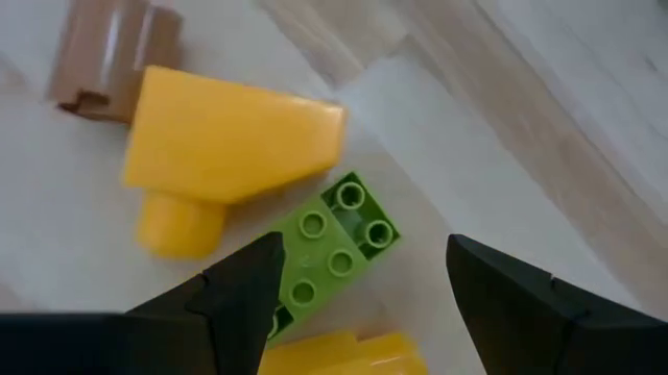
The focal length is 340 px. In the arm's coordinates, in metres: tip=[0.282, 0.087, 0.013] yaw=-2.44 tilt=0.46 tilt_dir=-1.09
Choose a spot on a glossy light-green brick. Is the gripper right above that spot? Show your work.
Glossy light-green brick: pixel (329, 250)
Where the gripper would land: (363, 244)
Offset right in the picture ≈ -0.012 m
Offset up in the picture ≈ -0.002 m
Picture right, in the arm's axes = (cos(yaw), sin(yaw)) = (cos(-2.44), sin(-2.44)) = (-0.764, -0.645)
Picture up, in the arm's axes = (-sin(yaw), cos(yaw)) = (0.645, -0.764)
Move = offset right × picture right + offset up × picture up = -0.012 × (-0.764, -0.645) + (-0.002) × (0.645, -0.764) = (0.008, 0.009) m
Goal = tip + move = (0.282, 0.087) + (0.008, 0.009) = (0.290, 0.096) m
Length of the move = √(0.008² + 0.009²) = 0.012 m
Lined up (within 0.02 m)? 0.012 < 0.02, so yes
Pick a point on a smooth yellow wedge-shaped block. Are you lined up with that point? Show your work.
Smooth yellow wedge-shaped block: pixel (224, 141)
Where the gripper would land: (363, 244)
Offset right in the picture ≈ -0.045 m
Offset up in the picture ≈ 0.032 m
Picture right, in the arm's axes = (cos(yaw), sin(yaw)) = (cos(-2.44), sin(-2.44)) = (-0.764, -0.645)
Picture up, in the arm's axes = (-sin(yaw), cos(yaw)) = (0.645, -0.764)
Move = offset right × picture right + offset up × picture up = -0.045 × (-0.764, -0.645) + 0.032 × (0.645, -0.764) = (0.055, 0.005) m
Goal = tip + move = (0.282, 0.087) + (0.055, 0.005) = (0.337, 0.092) m
Length of the move = √(0.055² + 0.005²) = 0.055 m
Lined up (within 0.02 m)? 0.055 ≥ 0.02, so no
